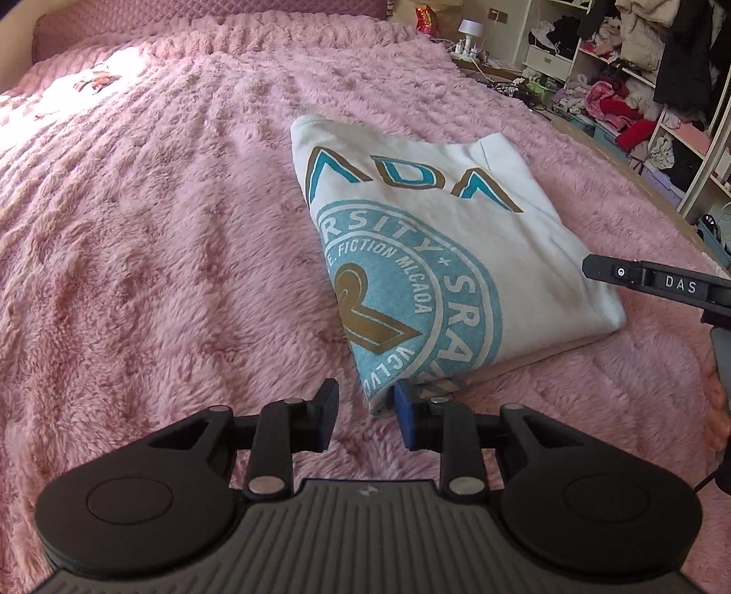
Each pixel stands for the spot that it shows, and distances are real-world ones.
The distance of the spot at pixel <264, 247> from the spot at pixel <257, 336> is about 8.3 cm.
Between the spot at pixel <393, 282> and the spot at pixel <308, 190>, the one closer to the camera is the spot at pixel <393, 282>.
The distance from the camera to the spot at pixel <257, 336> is 20.5 cm.
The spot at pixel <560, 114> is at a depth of 176.3 cm.
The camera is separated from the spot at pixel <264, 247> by 25.6 cm.
